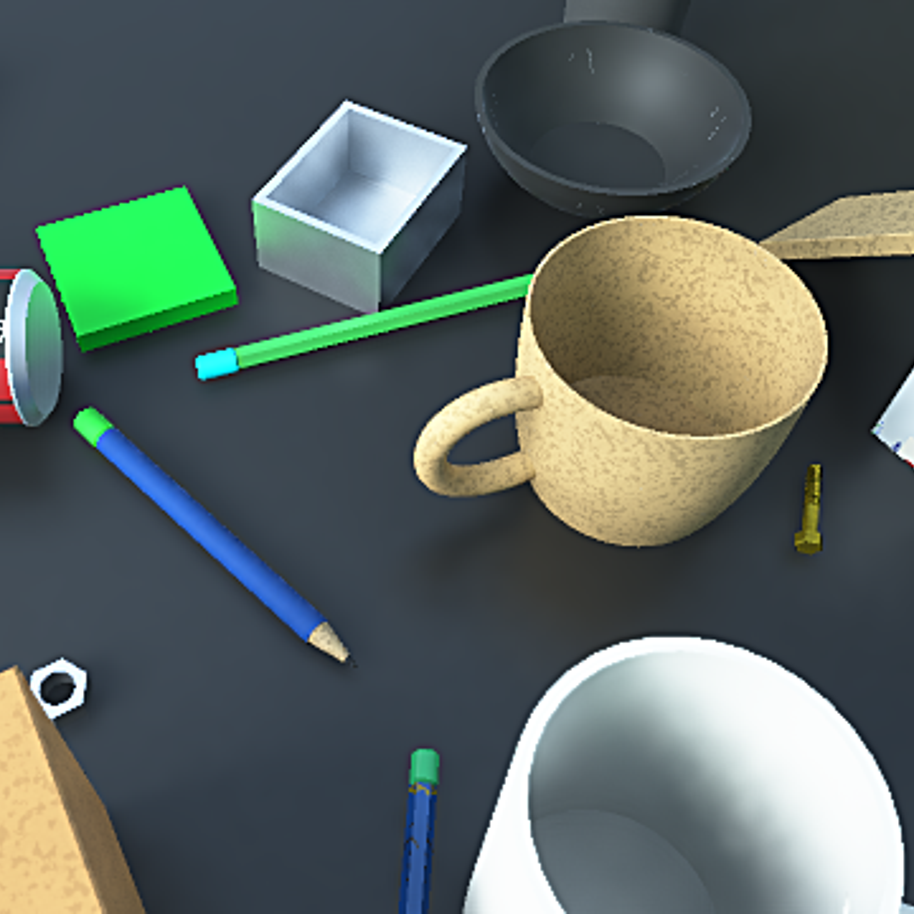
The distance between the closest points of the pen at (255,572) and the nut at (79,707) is 54 mm.
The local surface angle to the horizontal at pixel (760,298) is 89°.
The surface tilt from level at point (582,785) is 90°.
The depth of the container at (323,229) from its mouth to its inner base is 31 mm.
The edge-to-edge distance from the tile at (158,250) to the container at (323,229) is 14 mm.
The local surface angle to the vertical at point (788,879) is 0°.
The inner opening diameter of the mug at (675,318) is 85 mm.
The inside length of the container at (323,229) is 60 mm.
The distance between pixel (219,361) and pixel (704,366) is 171 mm.
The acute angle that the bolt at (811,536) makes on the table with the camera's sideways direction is 76°.
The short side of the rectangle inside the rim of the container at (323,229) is 47 mm.
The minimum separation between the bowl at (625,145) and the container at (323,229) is 10 mm.
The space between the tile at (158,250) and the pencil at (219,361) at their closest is 24 mm.
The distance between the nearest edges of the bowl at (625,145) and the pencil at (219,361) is 26 mm.
